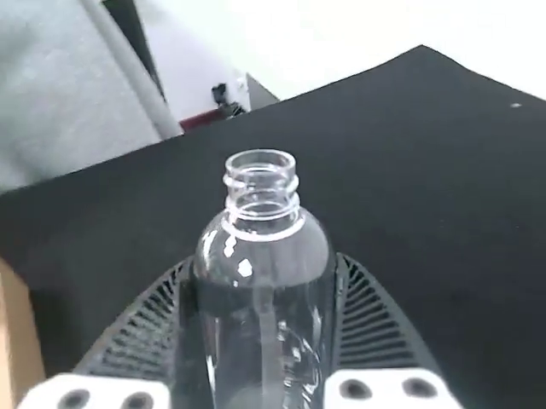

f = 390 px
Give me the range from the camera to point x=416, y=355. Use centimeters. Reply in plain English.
Close to 8.3 cm.
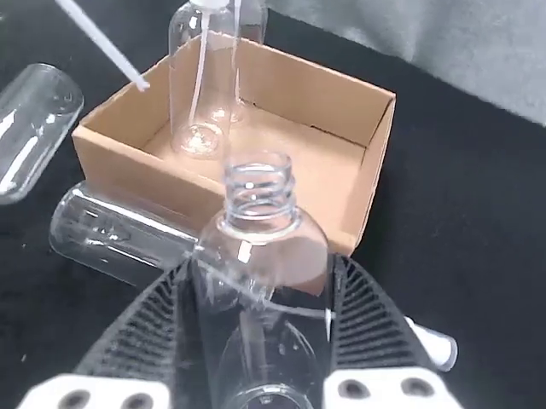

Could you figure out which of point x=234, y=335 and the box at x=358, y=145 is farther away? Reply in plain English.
The box at x=358, y=145 is the farther one.
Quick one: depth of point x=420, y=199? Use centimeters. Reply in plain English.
That's 28.7 cm.
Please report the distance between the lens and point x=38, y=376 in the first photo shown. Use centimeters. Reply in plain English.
That's 25.6 cm.
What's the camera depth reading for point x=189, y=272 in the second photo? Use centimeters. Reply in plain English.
11.9 cm from the camera.
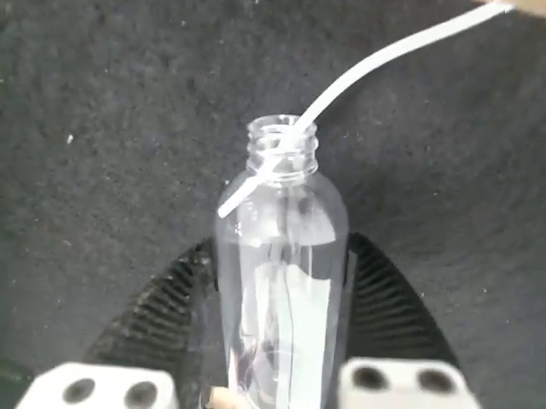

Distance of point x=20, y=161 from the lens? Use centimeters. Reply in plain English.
Depth: 13.9 cm.
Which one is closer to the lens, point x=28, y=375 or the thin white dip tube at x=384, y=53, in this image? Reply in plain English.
Going with the thin white dip tube at x=384, y=53.
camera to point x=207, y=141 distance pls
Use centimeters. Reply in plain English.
The depth is 12.9 cm.
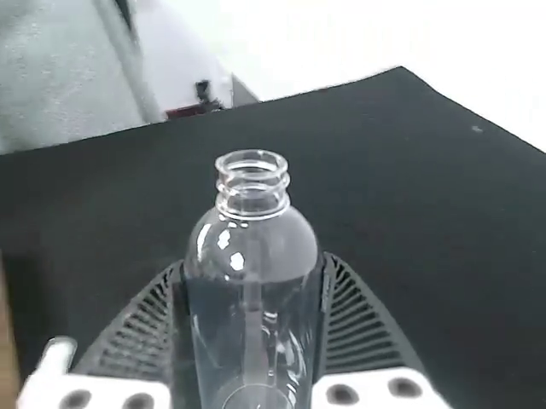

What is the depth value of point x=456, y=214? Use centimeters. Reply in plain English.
Close to 33.7 cm.
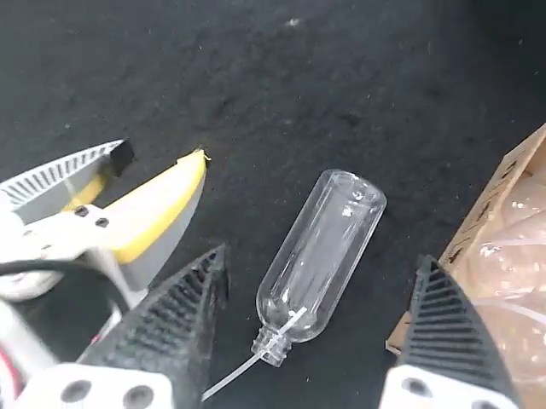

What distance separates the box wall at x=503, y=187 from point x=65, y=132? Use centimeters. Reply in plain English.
About 28.7 cm, straight-line.
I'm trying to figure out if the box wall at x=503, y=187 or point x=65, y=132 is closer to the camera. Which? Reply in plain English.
The box wall at x=503, y=187 is closer to the camera.
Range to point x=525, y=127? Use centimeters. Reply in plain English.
I'd estimate 25.9 cm.
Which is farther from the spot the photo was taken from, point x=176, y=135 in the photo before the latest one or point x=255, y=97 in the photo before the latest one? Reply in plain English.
Point x=255, y=97 in the photo before the latest one is further away.
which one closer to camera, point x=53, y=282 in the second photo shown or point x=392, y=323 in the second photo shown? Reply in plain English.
The closer one is point x=392, y=323 in the second photo shown.
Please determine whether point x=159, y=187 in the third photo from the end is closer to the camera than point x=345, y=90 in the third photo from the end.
No
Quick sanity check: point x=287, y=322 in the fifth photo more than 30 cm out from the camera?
No
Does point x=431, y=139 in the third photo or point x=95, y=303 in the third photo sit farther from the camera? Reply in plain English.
I'd go with point x=95, y=303 in the third photo.
